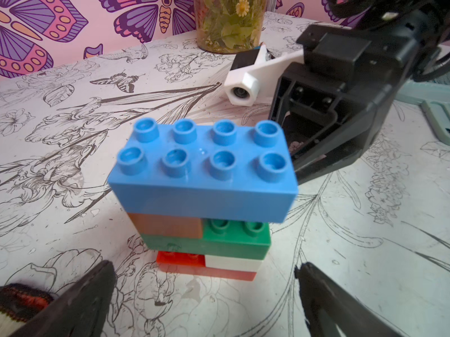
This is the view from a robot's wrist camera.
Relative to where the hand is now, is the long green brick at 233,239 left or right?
right
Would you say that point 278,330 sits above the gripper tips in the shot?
no
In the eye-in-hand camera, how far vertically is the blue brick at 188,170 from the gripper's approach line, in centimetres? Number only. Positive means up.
+5.7
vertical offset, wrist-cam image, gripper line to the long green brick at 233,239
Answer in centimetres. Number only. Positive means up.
+1.8
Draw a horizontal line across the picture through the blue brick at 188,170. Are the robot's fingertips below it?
yes
